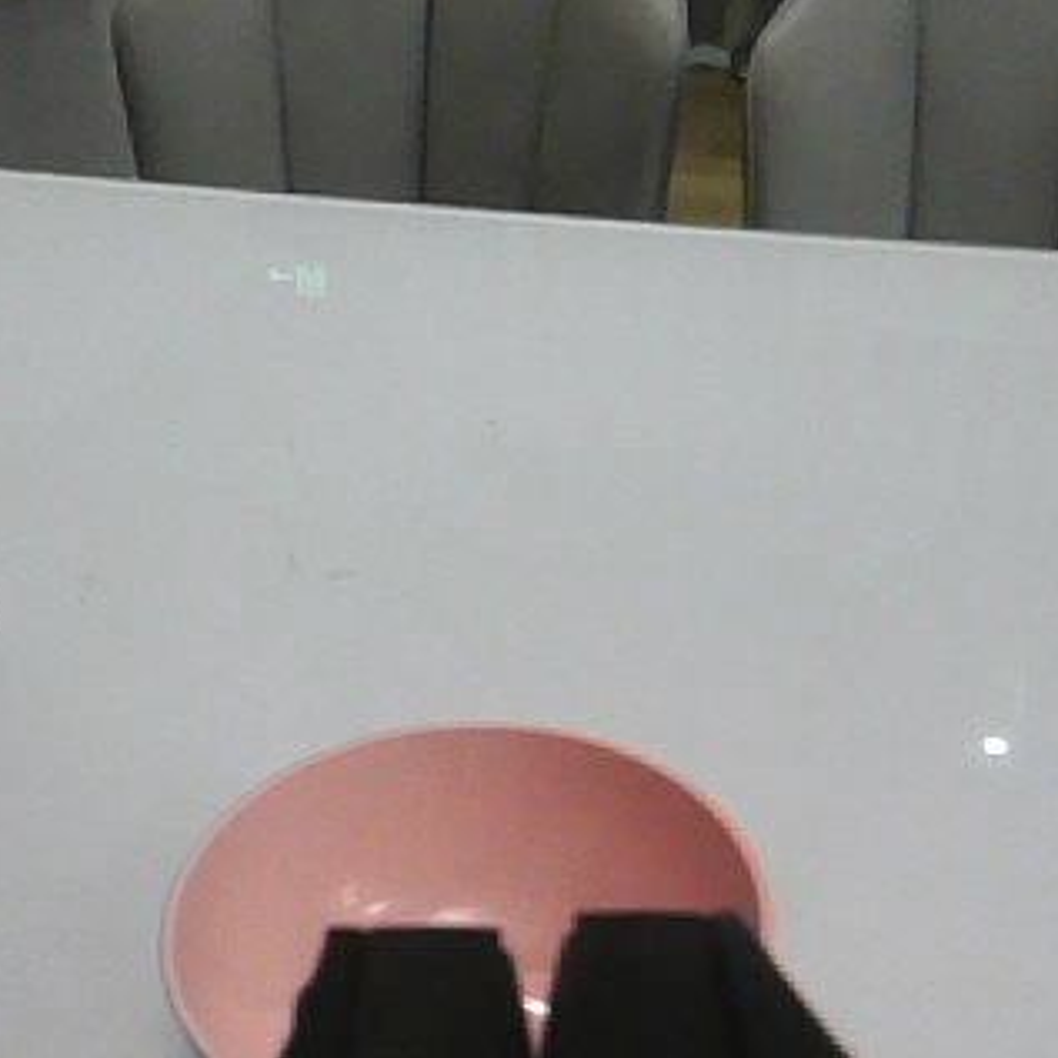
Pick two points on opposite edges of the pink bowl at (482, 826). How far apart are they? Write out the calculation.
Actual size ~ 13.2 cm
Edge pixels: (166, 952), (719, 814)
Apparent size = sqrt((719 - 166)**2 + (952 - 814)**2) = 570 px
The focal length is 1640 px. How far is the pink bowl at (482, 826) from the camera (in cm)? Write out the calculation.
Depth = focal length * actual size / apparent size = 1640 * 13.2 / 570 = 38.0 cm
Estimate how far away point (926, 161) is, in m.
1.25
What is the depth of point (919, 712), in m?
0.52
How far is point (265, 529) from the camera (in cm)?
63.0
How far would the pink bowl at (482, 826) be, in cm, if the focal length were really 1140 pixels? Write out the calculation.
Depth = focal length * actual size / apparent size = 1140 * 13.2 / 570 = 26.4 cm
